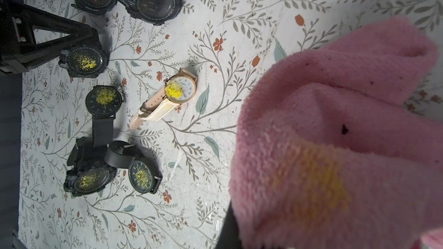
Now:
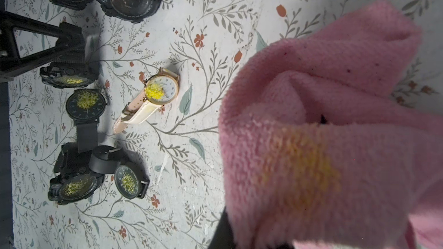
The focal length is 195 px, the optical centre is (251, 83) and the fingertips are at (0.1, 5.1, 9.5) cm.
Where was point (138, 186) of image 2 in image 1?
[151, 181]
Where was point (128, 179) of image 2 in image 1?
[142, 174]
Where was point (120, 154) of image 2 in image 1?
[134, 150]
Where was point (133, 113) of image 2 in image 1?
[151, 111]
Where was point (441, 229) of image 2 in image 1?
out of view
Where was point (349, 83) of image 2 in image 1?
[368, 93]
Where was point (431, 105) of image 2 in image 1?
[440, 114]
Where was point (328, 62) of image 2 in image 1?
[353, 74]
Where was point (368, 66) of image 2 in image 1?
[392, 78]
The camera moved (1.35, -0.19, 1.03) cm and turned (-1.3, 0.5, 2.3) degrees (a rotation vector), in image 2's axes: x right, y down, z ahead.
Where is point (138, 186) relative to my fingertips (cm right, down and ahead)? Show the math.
Same point in image 1: (151, 181)
Lens distortion: small
With the camera's turn undone = (151, 181) rotated by (1.3, -0.5, -2.3) degrees = (154, 180)
Disparity in x = 154 − 138 = 16 px
Pixels from centre = 154 − 251 = -97 px
Depth = (focal length × move right − pixels from centre × move ahead) / disparity = (195 × 1.35 − (-97) × 1.03) / 16 = (263.25 − (-99.91)) / 16 = 363.16 / 16 = 22.7 cm
Right of the camera ≈ -13.2 cm
Down from the camera ≈ 11.3 cm
Offset = (right, down, depth) − fingertips = (-13.2, 11.3, 22.7) − (0.1, 5.1, 9.5) = (-13.3, 6.2, 13.2) cm
Between the fingers? no
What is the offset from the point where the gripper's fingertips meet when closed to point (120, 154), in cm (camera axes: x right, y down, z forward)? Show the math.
Same point in image 1: (134, 150)
Lens distortion: small
With the camera's turn undone = (134, 150) rotated by (1.3, -0.5, -2.3) degrees = (135, 150)
Disparity in x = 135 − 120 = 15 px
Pixels from centre = 135 − 251 = -116 px
Depth = (focal length × move right − pixels from centre × move ahead) / disparity = (195 × 1.35 − (-116) × 1.03) / 15 = (263.25 − (-119.48)) / 15 = 382.73 / 15 = 25.5 cm
Right of the camera ≈ -17.2 cm
Down from the camera ≈ 8.8 cm
Offset = (right, down, depth) − fingertips = (-17.2, 8.8, 25.5) − (0.1, 5.1, 9.5) = (-17.3, 3.7, 16.0) cm
Between the fingers? no
